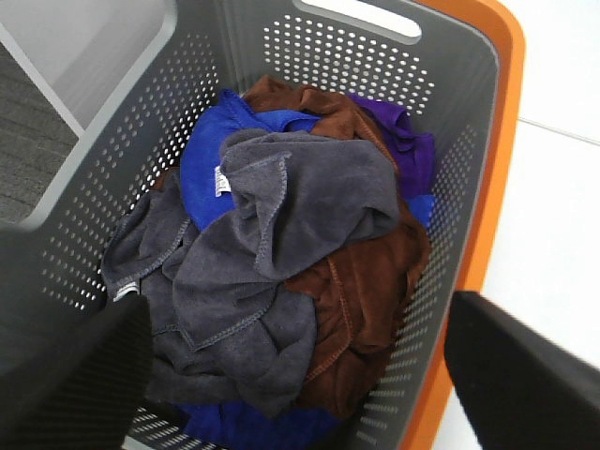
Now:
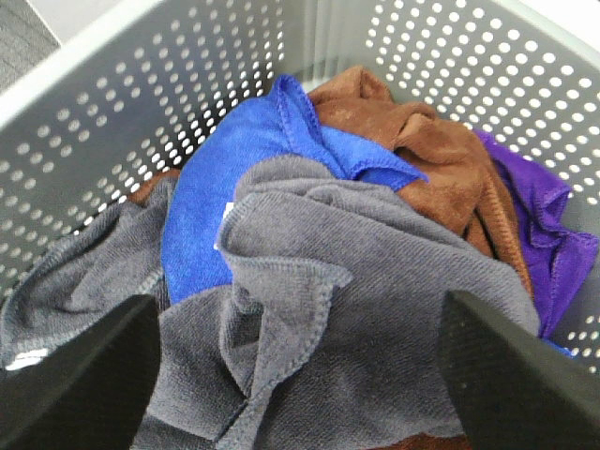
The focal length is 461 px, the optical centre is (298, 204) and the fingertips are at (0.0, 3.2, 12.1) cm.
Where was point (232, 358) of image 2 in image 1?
[247, 239]
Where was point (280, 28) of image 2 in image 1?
[213, 63]
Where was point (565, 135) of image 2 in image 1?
[399, 83]
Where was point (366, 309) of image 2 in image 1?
[307, 188]
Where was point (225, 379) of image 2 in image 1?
[247, 254]
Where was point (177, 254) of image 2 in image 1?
[195, 205]
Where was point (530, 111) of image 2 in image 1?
[377, 75]
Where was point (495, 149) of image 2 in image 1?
[360, 101]
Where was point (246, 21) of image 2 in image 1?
[194, 62]
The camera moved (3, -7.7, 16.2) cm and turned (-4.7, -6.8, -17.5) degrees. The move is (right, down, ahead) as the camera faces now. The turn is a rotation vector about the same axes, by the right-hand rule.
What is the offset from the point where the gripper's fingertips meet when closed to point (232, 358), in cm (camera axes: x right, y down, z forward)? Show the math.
Match in image 1: (247, 239)
Lens distortion: small
Corrected for the turn = (247, 239) rotated by (4.7, 6.8, 17.5) degrees = (299, 193)
Shift in y = 193 − 358 = -165 px
Pixels from centre = 193 − 204 = -11 px
Depth = (focal length × move down − pixels from centre × move ahead) ÷ shift = (461 × (-7.7) − (-11) × 16.2) ÷ (-165) = (-3549.7 − (-178.2)) ÷ (-165) = -3371.5 ÷ (-165) = 20.4 cm
Right of the camera = (x − centre x) × depth ÷ focal length = (232 − 298) × 20.4 ÷ 461 = -2.9 cm
Down from the camera = (y − centre y) × depth ÷ focal length = (358 − 204) × 20.4 ÷ 461 = 6.8 cm
Offset = (right, down, depth) − fingertips = (-2.9, 6.8, 20.4) − (0.0, 3.2, 12.1) = (-2.9, 3.6, 8.3) cm
Would the fingertips close on that exact spot? no
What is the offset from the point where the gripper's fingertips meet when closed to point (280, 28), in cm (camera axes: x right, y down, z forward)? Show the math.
Match in image 1: (213, 63)
Lens distortion: small
Corrected for the turn = (213, 63) rotated by (4.7, 6.8, 17.5) degrees = (319, 11)
Shift in x = 319 − 280 = 39 px
Pixels from centre = 319 − 298 = 21 px
Depth = (focal length × move right − pixels from centre × move ahead) ÷ shift = (461 × 3 − 21 × 16.2) ÷ 39 = (1383 − 340.2) ÷ 39 = 1042.8 ÷ 39 = 26.7 cm
Right of the camera = (x − centre x) × depth ÷ focal length = (280 − 298) × 26.7 ÷ 461 = -1.0 cm
Down from the camera = (y − centre y) × depth ÷ focal length = (28 − 204) × 26.7 ÷ 461 = -10.2 cm
Offset = (right, down, depth) − fingertips = (-1.0, -10.2, 26.7) − (0.0, 3.2, 12.1) = (-1.0, -13.4, 14.6) cm
Would the fingertips close on that exact spot? no
